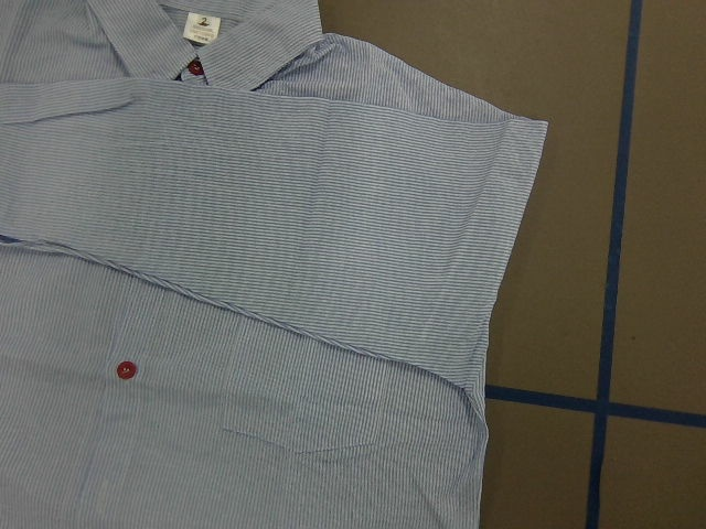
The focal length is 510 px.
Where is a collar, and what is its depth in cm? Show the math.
Location: (276, 30)
Opposite edges: (113, 45), (311, 45)
Apparent span = 311 - 113 = 198 px
Actual span ~ 15.5 cm
Depth = focal length * actual span / apparent span = 510 * 15.5 / 198 = 39.9 cm
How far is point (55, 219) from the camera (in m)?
0.380
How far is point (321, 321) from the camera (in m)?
0.382
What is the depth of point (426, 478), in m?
0.373
